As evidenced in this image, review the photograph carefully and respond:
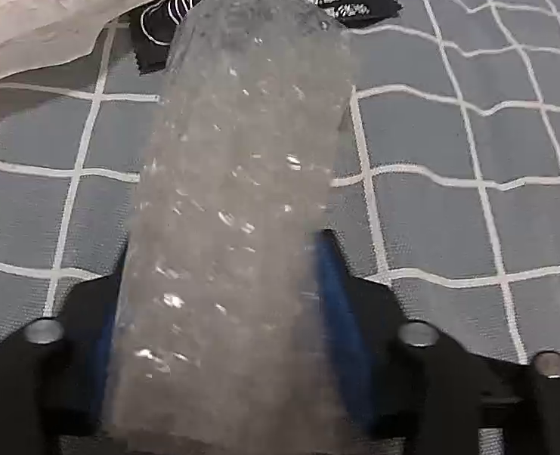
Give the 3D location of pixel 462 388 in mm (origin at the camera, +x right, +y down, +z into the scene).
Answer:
(30, 28, 71)

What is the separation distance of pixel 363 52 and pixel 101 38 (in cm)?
11.2

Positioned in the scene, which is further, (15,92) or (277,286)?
(15,92)

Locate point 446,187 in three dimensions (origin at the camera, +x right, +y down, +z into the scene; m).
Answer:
(0.058, -0.012, 0.156)

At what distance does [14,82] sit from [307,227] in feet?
0.437

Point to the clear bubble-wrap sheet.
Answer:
(240, 213)

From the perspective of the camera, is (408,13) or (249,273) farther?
(408,13)

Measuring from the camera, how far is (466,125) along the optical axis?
172 millimetres

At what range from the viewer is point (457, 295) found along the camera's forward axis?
0.449 feet

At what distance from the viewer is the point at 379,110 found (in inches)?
6.64

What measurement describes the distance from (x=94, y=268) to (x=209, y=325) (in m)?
0.051

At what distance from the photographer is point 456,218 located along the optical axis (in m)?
0.151

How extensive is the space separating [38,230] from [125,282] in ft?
0.183

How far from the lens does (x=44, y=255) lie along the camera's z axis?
129 mm

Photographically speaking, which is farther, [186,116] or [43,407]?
[186,116]

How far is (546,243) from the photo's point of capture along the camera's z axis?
0.154 metres

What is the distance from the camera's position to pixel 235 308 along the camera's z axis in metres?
0.101

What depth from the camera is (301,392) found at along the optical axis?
9.9cm
